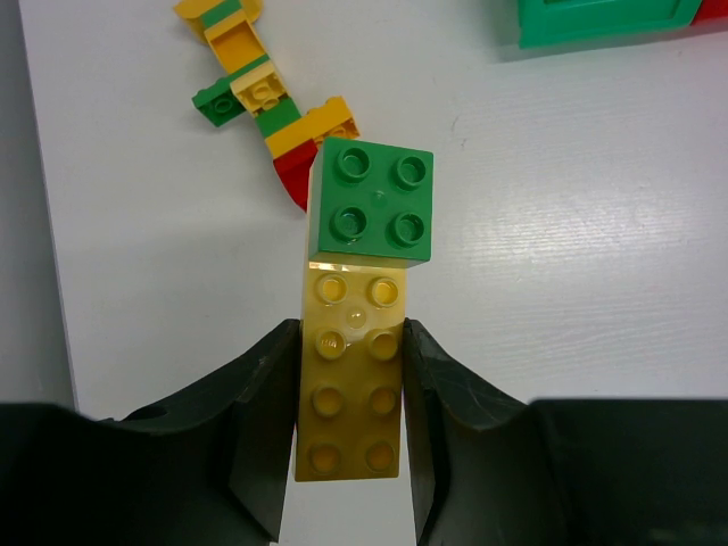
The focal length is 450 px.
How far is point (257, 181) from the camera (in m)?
0.367
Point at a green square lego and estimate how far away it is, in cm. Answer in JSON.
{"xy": [370, 204], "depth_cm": 12.1}
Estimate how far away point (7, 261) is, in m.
0.411
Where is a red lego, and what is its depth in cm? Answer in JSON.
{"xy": [291, 165], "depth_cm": 29.4}
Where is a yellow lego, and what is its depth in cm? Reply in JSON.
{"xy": [349, 406], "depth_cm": 13.1}
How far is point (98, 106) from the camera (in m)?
0.373
